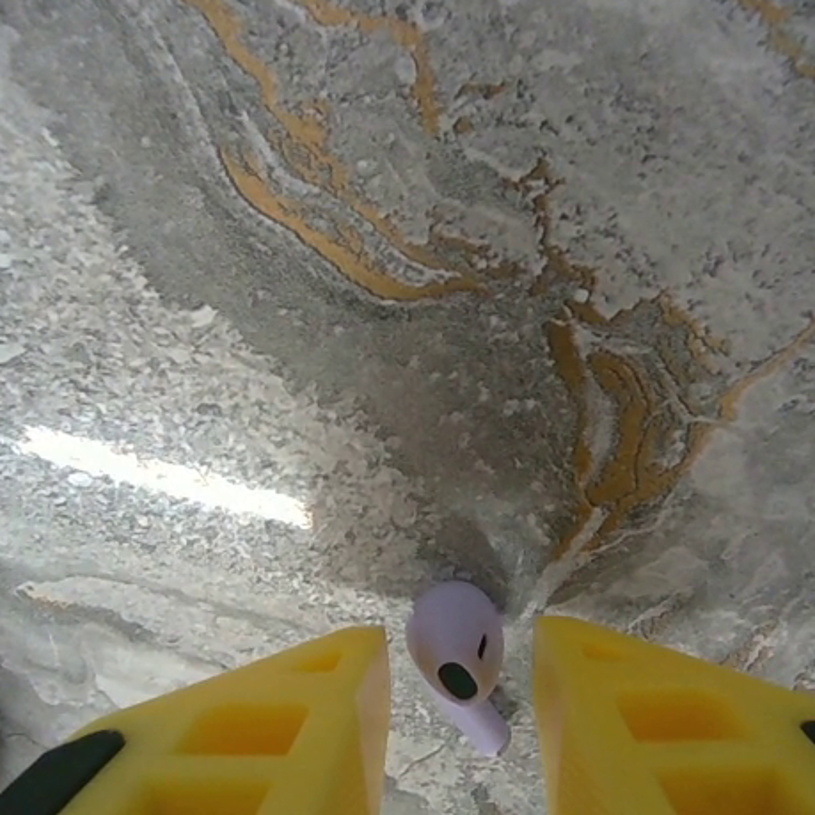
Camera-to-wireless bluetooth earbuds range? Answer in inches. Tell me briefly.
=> Roughly 3.7 inches.
